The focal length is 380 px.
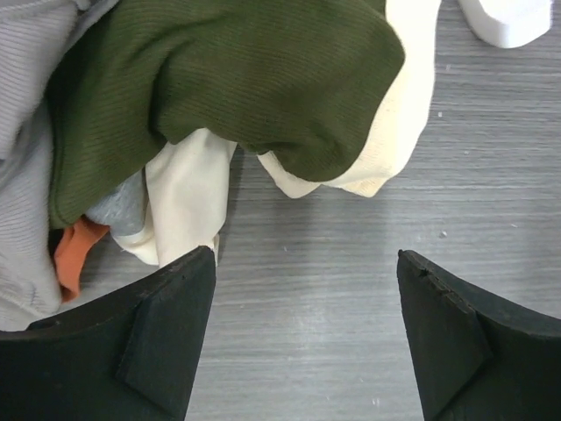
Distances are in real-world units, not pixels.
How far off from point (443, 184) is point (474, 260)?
0.167 feet

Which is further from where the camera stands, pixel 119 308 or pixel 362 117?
pixel 362 117

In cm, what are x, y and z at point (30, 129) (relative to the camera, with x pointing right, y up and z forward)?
(-9.4, 3.1, 15.0)

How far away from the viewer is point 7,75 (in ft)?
0.41

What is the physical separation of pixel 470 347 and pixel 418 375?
0.149 feet

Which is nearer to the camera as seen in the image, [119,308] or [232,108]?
[119,308]

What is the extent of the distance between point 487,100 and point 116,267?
9.30 inches

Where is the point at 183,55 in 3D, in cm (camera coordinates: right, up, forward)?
(-3.7, 6.0, 15.1)

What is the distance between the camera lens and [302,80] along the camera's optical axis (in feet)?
0.53

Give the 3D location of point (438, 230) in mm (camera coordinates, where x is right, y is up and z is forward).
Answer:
(95, -12, 220)

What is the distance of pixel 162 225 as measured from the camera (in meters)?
0.19

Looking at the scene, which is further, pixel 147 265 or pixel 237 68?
pixel 147 265

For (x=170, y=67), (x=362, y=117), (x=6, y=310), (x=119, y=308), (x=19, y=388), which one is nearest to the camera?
(x=19, y=388)

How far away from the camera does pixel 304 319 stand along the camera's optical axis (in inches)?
8.91

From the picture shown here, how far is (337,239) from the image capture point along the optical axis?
0.22m

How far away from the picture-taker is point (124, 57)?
0.14 meters

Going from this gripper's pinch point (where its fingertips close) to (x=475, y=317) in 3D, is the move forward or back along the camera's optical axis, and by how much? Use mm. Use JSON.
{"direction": "back", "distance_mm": 72}

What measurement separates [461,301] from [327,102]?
0.378 feet

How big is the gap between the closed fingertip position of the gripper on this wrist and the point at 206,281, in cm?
3.8

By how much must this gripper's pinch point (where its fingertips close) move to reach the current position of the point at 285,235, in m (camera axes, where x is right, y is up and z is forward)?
(-0.007, 0.004, 0.072)

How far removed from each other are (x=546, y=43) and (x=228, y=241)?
21.9cm

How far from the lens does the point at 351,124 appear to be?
0.595 feet

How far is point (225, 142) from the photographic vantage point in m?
0.19

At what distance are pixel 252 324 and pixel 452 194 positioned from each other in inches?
5.61

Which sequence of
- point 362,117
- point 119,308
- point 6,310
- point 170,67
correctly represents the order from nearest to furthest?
point 119,308 < point 170,67 < point 362,117 < point 6,310

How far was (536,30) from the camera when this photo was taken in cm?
18.4

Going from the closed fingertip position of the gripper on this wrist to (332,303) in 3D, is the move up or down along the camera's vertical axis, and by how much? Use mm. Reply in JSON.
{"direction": "down", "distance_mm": 37}
